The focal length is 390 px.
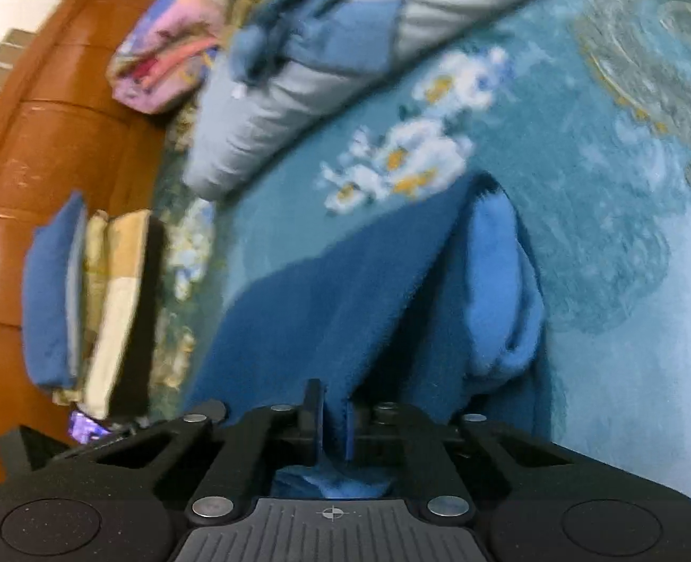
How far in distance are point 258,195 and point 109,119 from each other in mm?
800

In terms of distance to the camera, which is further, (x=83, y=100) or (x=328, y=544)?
(x=83, y=100)

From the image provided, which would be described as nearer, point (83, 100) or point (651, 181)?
point (651, 181)

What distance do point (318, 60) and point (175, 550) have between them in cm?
41.7

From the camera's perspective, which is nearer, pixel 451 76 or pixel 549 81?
pixel 549 81

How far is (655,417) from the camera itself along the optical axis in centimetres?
14.6

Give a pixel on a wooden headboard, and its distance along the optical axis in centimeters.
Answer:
(18, 159), 76.2 centimeters

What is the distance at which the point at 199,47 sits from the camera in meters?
0.854

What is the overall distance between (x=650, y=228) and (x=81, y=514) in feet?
0.828

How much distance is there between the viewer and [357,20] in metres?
0.330

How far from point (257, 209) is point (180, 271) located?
28.1cm

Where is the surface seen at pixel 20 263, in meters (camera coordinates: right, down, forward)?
(-0.787, -0.053, 0.727)

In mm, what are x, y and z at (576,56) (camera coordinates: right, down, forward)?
(167, -163, 217)

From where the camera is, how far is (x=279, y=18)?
36.0 cm

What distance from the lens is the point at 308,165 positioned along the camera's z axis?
1.474 feet

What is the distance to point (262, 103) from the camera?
433 millimetres

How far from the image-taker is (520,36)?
0.256m

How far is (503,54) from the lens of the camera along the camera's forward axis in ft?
0.880
